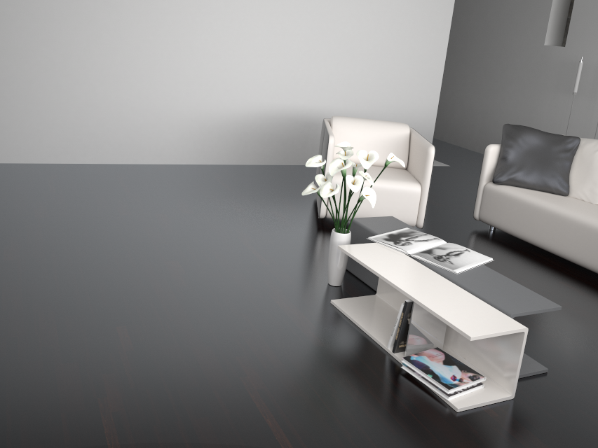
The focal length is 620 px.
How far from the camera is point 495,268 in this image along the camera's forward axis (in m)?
4.01

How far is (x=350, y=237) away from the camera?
3383 mm

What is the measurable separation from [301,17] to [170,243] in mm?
3034

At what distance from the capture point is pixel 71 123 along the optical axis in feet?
17.3

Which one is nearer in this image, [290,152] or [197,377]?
[197,377]

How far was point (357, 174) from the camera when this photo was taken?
14.6 ft

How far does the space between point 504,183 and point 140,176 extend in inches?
116

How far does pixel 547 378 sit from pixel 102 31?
169 inches

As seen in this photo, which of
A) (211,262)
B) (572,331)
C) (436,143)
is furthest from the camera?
(436,143)

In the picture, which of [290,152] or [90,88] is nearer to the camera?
[90,88]

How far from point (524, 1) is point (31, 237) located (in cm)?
642

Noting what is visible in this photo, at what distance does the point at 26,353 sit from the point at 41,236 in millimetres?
1340

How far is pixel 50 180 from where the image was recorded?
15.8ft

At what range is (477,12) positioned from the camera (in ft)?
26.7

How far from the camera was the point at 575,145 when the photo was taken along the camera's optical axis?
15.1 feet

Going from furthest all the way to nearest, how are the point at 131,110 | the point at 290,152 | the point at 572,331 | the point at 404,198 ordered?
the point at 290,152
the point at 131,110
the point at 404,198
the point at 572,331

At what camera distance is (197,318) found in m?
2.91

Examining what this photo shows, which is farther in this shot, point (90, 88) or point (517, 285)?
point (90, 88)

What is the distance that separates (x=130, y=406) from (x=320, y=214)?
7.91 feet

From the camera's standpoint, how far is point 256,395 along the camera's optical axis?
2387mm

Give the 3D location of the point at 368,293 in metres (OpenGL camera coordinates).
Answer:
(0.38, -0.37, -3.40)

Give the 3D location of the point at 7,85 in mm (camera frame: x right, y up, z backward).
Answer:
(-2395, 1139, -4956)

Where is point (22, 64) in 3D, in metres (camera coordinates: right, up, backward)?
(-2.27, 1.31, -4.95)
